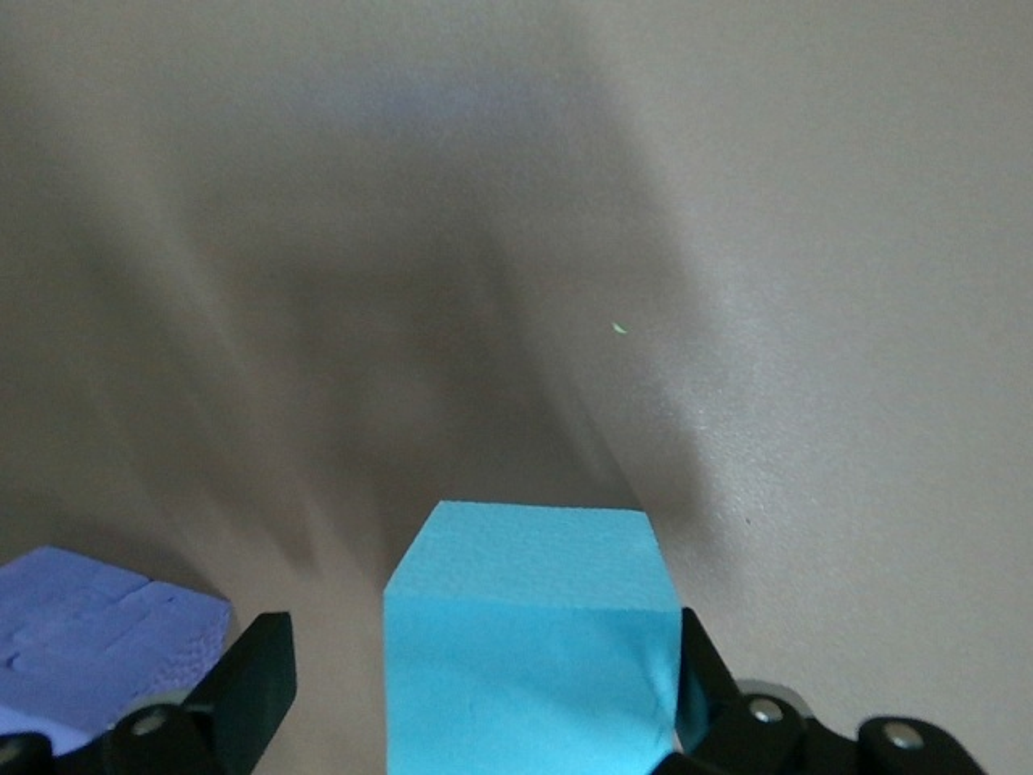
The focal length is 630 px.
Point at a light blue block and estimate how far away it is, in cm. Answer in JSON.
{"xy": [533, 617], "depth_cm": 11.9}
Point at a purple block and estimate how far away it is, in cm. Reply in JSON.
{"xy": [99, 636], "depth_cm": 16.1}
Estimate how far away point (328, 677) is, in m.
0.19
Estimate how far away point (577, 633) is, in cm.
11.8
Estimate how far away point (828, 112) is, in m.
0.15
